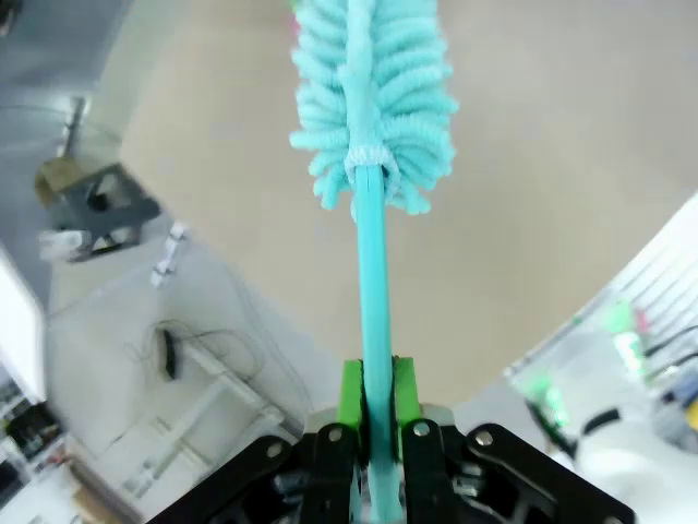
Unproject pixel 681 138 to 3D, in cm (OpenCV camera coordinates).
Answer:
(34.5, -13.8, 29.9)

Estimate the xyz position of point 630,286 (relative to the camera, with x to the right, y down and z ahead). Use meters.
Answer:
(0.419, 0.027, 0.498)

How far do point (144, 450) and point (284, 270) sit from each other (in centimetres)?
302.6

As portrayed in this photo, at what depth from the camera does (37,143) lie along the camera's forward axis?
5.940ft

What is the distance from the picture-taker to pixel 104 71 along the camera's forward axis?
1494 mm

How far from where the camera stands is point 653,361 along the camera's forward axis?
1.609 feet

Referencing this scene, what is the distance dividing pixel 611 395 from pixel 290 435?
1.737 m

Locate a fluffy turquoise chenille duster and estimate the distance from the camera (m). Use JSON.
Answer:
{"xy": [372, 97], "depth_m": 0.122}

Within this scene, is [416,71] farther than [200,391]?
No

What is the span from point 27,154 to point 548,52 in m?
2.850

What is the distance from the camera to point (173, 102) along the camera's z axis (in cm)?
45.0

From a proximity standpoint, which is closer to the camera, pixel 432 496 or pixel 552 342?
pixel 432 496

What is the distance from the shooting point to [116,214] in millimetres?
1460

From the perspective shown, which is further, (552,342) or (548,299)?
(552,342)

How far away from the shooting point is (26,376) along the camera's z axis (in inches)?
40.24

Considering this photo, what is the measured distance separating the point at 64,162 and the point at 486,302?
7.244 feet

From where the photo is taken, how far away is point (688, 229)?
1.443ft

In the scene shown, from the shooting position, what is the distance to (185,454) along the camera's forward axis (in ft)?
7.754
